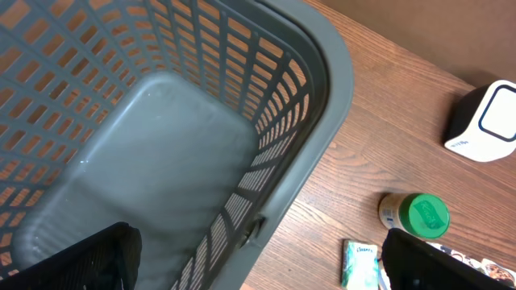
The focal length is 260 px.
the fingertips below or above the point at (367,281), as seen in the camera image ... Above
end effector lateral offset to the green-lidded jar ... Right by 23.0 centimeters
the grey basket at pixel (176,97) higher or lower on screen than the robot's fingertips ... Higher
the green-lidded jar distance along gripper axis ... 23.0 centimeters
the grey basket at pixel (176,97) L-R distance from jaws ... Left by 13.8 centimeters
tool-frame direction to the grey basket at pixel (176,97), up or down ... Down
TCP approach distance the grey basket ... 35.6 centimeters
